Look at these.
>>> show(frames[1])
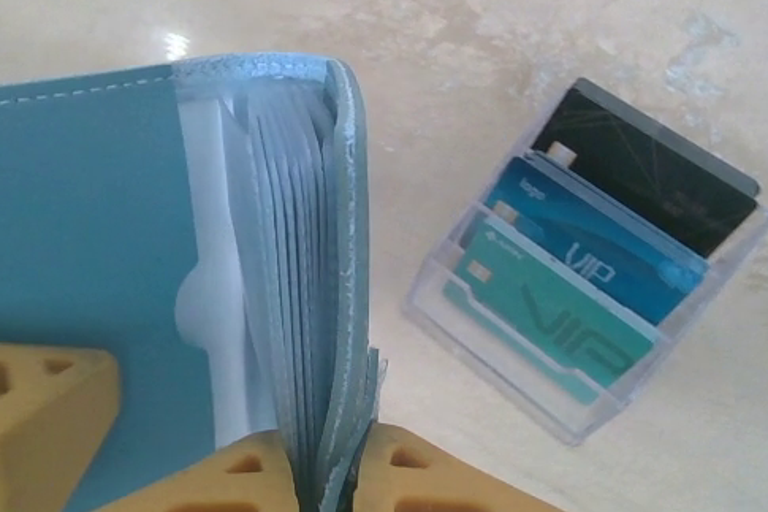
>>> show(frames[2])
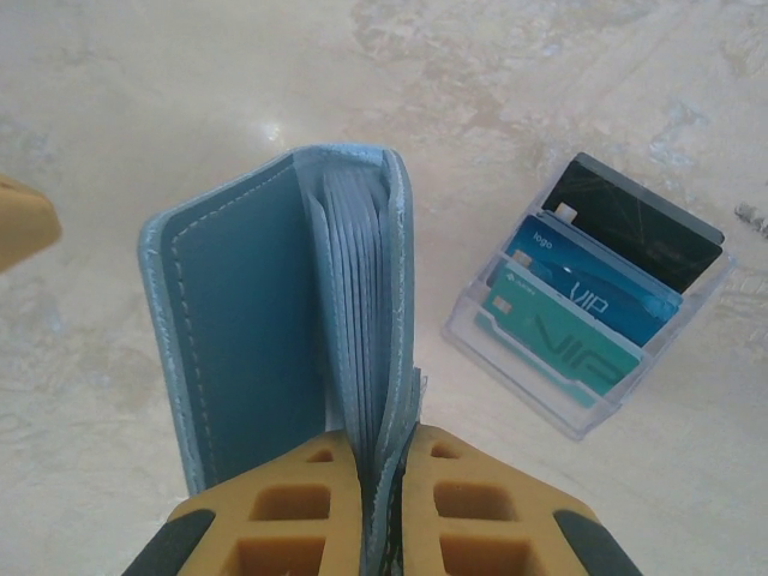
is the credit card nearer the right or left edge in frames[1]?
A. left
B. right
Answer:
B
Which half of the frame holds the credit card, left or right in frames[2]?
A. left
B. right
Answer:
B
